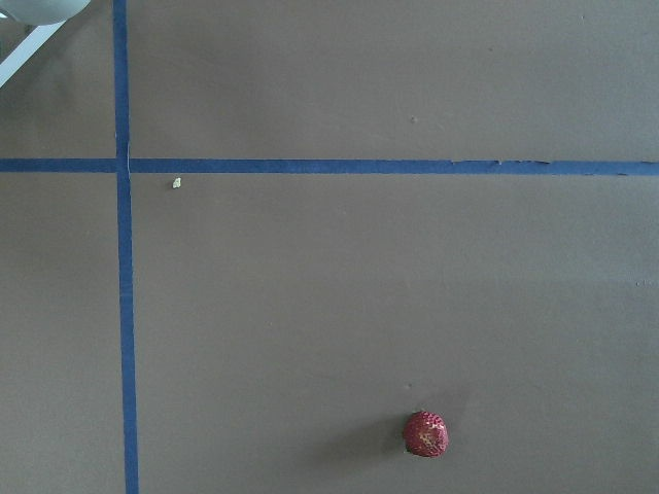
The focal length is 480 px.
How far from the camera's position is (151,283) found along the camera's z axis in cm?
34.5

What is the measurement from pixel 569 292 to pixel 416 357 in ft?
0.389

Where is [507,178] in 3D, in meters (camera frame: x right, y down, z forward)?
(0.124, -0.050, 0.337)

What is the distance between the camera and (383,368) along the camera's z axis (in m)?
0.347

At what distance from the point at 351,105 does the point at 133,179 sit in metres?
0.163

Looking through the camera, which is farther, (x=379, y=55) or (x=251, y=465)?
(x=251, y=465)

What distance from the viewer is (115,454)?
35.4 cm

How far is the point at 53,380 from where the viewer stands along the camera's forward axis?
0.350 metres

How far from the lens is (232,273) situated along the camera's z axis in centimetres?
34.4

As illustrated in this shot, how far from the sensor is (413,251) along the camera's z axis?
0.341m

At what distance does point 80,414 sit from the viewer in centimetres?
35.2

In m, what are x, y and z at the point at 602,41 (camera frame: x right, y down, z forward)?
(0.188, -0.144, 0.329)

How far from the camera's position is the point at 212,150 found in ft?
1.107

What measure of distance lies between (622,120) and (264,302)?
0.282 metres

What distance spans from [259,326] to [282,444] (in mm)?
89

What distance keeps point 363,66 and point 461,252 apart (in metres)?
0.147

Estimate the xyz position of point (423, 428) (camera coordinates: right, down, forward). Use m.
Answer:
(0.063, 0.121, 0.323)

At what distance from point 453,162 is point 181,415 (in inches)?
10.56

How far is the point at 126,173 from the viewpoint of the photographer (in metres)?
0.339
